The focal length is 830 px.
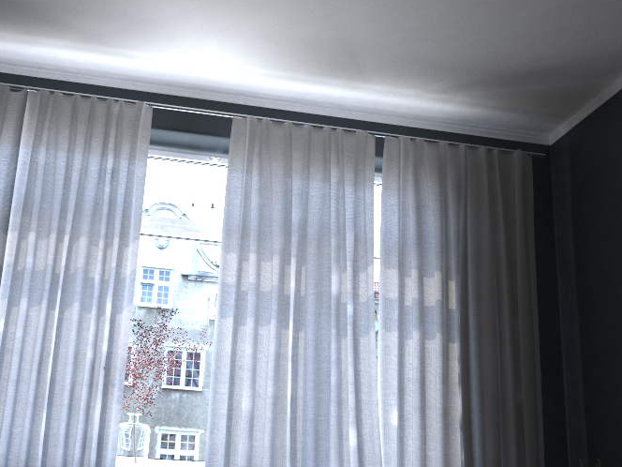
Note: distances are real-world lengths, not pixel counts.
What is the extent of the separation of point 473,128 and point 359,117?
74 centimetres

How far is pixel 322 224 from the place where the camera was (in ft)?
15.0

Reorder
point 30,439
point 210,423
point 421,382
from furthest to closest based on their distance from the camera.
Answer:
1. point 421,382
2. point 210,423
3. point 30,439

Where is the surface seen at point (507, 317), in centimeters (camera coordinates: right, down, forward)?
(109, 47, 463)

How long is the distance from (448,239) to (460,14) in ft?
4.19

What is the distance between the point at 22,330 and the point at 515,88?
2.96m

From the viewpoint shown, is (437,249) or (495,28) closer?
(495,28)

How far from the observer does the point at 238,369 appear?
4.21m

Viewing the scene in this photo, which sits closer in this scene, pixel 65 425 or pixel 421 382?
pixel 65 425

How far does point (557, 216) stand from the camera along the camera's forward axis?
16.8 ft

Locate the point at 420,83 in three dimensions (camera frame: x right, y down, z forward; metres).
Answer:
(0.62, -0.84, 4.72)

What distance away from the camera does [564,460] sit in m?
4.70

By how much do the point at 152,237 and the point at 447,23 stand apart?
2.01 meters

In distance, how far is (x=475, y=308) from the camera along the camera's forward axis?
4672 millimetres

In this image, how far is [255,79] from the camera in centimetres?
472

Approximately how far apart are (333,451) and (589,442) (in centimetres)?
143

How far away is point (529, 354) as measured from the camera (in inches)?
182

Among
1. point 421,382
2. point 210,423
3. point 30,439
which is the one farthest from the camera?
point 421,382

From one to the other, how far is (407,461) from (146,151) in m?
2.14

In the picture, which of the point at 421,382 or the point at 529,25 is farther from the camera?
the point at 421,382

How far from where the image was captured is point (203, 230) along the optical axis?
4.82 meters

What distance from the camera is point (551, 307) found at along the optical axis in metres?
4.98

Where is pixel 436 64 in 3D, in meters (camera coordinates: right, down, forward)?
(0.68, -0.91, 4.50)
